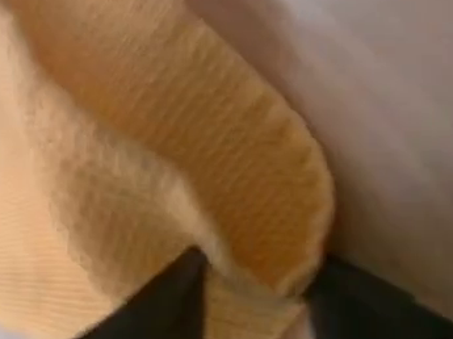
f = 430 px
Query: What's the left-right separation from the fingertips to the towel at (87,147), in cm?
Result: The left/right displacement of the towel at (87,147) relative to the tool tip is 5cm to the left.
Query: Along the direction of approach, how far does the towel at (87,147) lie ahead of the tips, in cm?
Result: Only counting the approach direction, the towel at (87,147) is forward of the fingertip plane by 4cm.
